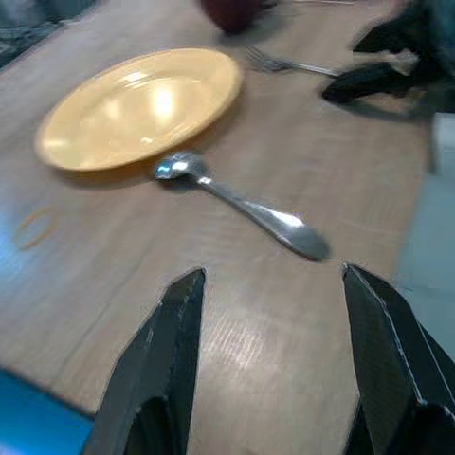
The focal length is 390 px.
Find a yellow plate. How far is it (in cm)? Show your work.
Location: (118, 106)
Endpoints: (36, 149), (239, 68)
Size in pixels = sqrt((239 - 36)^2 + (149 - 68)^2) = 219 px
True size: about 21.6 cm
Depth = focal length * true size / size in pixels = 390 * 21.6 / 219 = 38.5 cm
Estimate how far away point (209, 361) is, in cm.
20.2
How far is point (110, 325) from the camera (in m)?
0.233
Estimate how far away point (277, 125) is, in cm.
33.5
